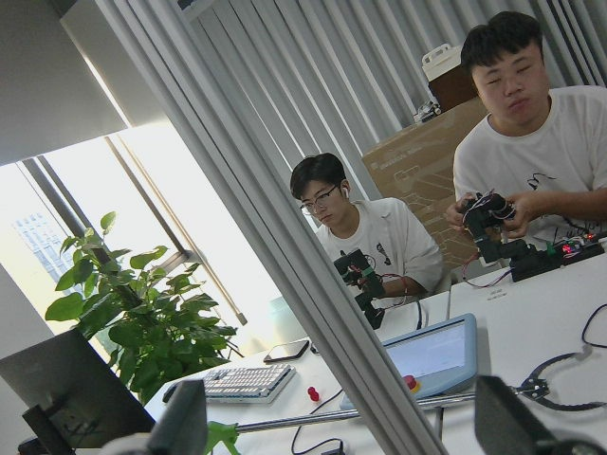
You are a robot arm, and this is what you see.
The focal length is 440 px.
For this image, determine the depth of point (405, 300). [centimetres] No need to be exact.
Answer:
Looks like 134 centimetres.
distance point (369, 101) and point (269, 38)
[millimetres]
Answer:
My estimate is 891 millimetres.
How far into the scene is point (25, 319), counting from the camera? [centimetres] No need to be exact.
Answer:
242 centimetres, roughly.
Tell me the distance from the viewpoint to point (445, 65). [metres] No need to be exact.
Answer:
Estimated at 2.60 metres.
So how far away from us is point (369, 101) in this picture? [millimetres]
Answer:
Depth: 3217 millimetres.
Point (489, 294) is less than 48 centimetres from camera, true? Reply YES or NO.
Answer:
NO
